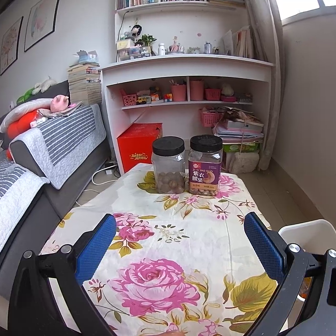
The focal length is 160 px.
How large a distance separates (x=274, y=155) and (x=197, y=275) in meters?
1.03

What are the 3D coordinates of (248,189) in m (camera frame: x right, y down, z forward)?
(0.478, 0.128, 0.856)

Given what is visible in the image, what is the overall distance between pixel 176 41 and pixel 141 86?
1.537 feet

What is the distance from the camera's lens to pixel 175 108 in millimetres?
1226

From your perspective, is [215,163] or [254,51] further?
[254,51]

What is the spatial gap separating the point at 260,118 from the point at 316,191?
60.1 centimetres

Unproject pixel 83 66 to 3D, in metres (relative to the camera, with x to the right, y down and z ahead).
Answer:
(-0.605, -0.699, 0.824)

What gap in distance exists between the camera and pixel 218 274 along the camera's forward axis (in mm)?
257

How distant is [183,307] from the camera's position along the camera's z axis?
0.20m

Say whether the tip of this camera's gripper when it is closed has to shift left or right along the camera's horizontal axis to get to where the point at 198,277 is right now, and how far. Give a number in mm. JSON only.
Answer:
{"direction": "right", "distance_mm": 46}

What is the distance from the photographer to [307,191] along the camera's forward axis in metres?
0.60

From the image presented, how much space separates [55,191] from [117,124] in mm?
578

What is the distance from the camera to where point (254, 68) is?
67.0cm

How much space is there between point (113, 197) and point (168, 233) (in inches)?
9.98

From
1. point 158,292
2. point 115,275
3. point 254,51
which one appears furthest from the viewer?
point 254,51

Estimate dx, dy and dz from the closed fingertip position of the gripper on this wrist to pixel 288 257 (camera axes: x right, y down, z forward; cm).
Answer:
(5.1, 0.9, -7.6)

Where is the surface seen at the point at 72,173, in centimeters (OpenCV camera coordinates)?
(-56.3, 3.1, 82.0)

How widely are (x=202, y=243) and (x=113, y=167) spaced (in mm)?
993

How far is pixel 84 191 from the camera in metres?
0.96

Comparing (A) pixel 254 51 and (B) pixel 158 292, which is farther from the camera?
(A) pixel 254 51

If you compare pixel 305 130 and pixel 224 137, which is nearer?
pixel 305 130

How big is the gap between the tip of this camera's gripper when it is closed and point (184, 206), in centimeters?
32.2

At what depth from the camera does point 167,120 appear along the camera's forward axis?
1.28 meters

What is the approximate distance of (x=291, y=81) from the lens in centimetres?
63.3

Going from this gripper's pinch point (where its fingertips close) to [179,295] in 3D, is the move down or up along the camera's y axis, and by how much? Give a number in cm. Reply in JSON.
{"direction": "down", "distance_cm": 20.4}

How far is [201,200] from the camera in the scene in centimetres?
45.8

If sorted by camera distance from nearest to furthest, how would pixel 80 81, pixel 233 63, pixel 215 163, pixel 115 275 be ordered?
pixel 115 275, pixel 215 163, pixel 233 63, pixel 80 81
